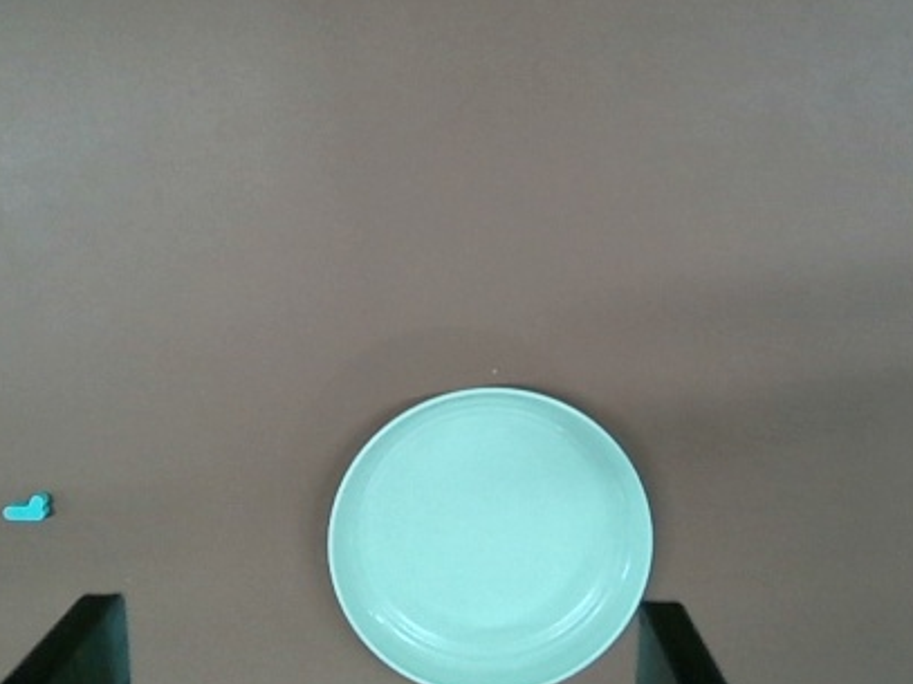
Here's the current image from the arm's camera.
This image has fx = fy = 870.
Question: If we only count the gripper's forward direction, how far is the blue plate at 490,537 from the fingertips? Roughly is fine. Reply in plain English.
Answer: Around 15 inches forward.

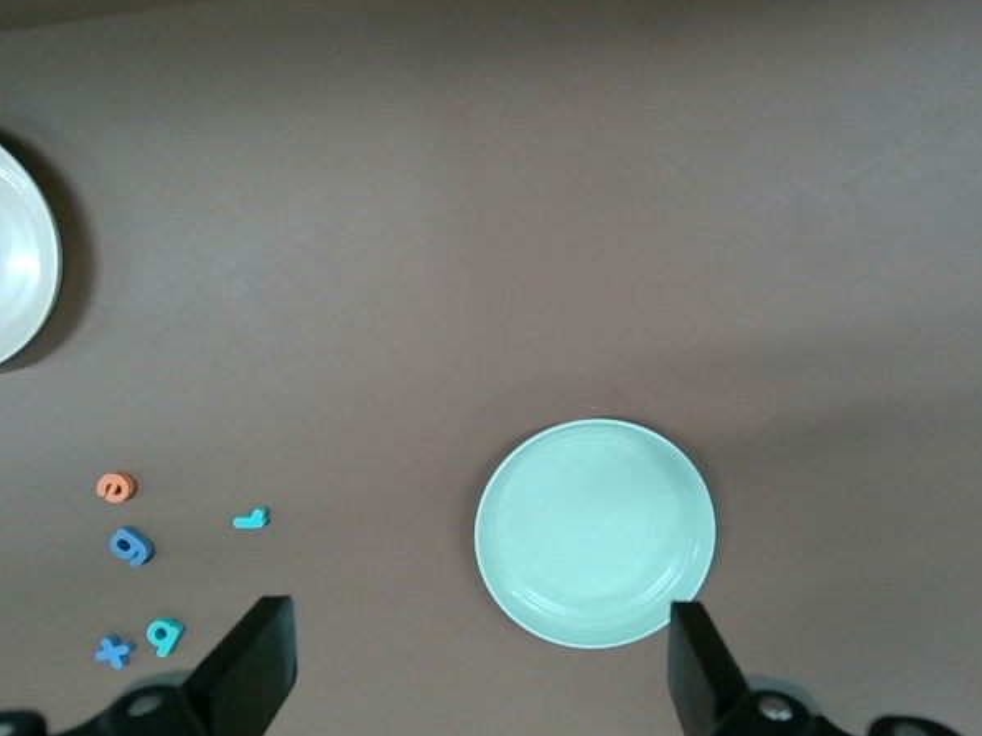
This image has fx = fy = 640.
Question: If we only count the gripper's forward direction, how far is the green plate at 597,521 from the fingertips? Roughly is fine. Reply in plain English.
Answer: Around 14 inches forward.

